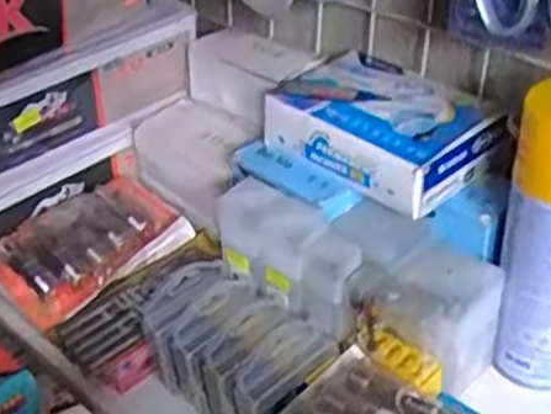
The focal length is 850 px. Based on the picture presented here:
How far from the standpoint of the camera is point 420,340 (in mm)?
525

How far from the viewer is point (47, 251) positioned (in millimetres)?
614

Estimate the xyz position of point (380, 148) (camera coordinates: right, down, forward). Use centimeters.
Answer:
(6.8, -3.8, 55.9)

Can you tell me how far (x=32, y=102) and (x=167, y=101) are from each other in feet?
0.428

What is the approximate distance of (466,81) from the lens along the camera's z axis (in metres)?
0.660

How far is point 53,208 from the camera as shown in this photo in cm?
66.3

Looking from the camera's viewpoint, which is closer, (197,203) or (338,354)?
(338,354)

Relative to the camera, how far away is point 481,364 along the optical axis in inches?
23.41

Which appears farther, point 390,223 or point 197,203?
point 197,203

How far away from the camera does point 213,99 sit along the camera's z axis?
71.2 cm

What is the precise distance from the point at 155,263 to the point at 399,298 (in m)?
0.201

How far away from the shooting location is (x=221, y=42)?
70.3cm

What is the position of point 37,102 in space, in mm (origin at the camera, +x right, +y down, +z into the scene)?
(-179, -78, 631)

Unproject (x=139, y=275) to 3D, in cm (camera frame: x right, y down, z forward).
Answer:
(-10.1, 5.1, 63.2)

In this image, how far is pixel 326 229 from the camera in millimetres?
549

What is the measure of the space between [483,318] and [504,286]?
0.084 ft

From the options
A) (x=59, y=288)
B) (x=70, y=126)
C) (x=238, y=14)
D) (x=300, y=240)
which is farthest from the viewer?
(x=238, y=14)

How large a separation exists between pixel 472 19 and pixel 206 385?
0.906 feet

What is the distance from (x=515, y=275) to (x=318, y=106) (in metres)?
0.176

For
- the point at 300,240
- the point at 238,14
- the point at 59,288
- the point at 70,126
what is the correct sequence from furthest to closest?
1. the point at 238,14
2. the point at 70,126
3. the point at 59,288
4. the point at 300,240

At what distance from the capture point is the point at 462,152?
563 millimetres

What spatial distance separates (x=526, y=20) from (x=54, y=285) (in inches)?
14.09
